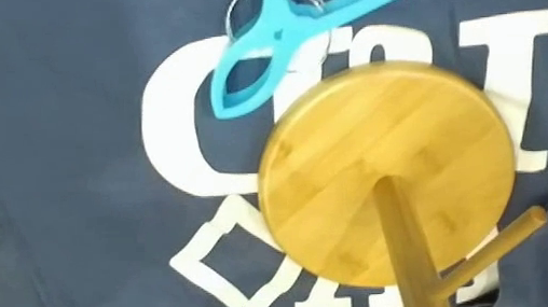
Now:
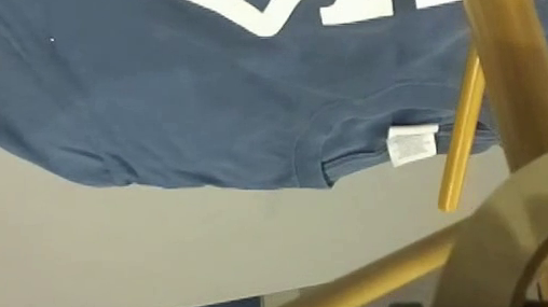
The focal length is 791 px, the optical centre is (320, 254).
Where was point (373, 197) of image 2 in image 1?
out of view
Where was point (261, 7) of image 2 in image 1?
[249, 295]
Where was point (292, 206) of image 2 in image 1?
out of view
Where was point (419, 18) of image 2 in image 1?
out of view
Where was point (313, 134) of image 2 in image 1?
out of view
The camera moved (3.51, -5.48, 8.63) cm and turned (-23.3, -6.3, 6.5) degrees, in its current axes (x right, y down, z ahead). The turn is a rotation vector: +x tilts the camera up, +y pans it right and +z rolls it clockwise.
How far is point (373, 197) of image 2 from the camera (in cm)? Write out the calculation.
In image 1: out of view, so can't triangulate
Depth ≈ 65.6 cm
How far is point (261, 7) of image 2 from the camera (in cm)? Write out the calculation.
In image 1: (249, 295)
Lens distortion: small
With the camera's turn undone = (249, 295) rotated by (23.3, 6.3, -6.5) degrees = (322, -35)
Disparity in x = 322 − 261 = 61 px
Pixels from centre = 322 − 320 = 2 px
Depth = (focal length × move right − pixels from centre × move ahead) ÷ disparity = (791 × 3.51 − 2 × 8.63) ÷ 61 = (2776.41 − 17.26) ÷ 61 = 2759.15 ÷ 61 = 45.2 cm
